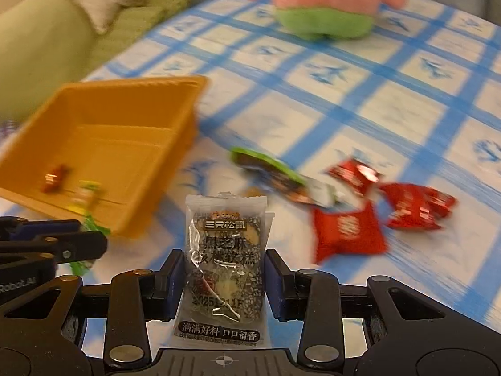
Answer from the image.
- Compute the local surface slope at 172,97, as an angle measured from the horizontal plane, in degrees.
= 74
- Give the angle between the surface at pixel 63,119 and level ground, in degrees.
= 76
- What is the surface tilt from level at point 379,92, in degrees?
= 0
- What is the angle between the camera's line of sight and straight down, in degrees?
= 39
